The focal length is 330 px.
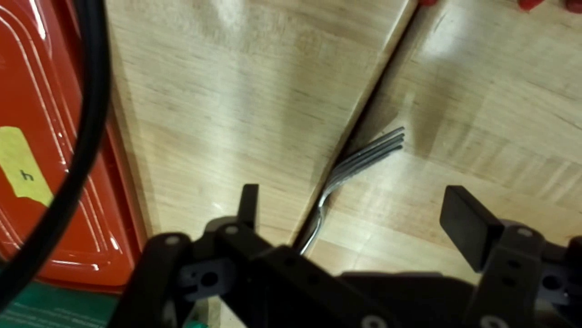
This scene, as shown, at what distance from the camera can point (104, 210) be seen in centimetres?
21.6

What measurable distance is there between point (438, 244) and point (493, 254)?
0.451 ft

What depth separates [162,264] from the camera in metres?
0.096

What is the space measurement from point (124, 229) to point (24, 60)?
0.377ft

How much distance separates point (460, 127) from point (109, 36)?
187 millimetres

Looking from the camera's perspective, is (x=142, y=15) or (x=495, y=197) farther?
(x=495, y=197)

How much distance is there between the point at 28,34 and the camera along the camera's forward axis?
155mm

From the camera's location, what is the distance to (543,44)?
0.153 metres

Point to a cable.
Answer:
(93, 123)

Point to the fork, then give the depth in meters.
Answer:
(345, 172), 0.193 meters

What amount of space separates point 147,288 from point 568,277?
0.132 m

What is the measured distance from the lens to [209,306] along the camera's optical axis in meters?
0.283

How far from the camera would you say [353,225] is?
0.220 metres

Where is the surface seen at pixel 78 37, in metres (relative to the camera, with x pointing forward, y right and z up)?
(0.160, -0.102, 0.061)

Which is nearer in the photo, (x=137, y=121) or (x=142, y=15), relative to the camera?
(x=142, y=15)

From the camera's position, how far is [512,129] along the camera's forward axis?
17.6 cm

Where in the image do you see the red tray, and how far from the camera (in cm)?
[50, 123], 18.0 cm

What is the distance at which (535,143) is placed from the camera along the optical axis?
0.180 meters

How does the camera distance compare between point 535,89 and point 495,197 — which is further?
point 495,197

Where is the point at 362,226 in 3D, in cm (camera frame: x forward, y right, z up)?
(22.0, 4.6, -4.1)
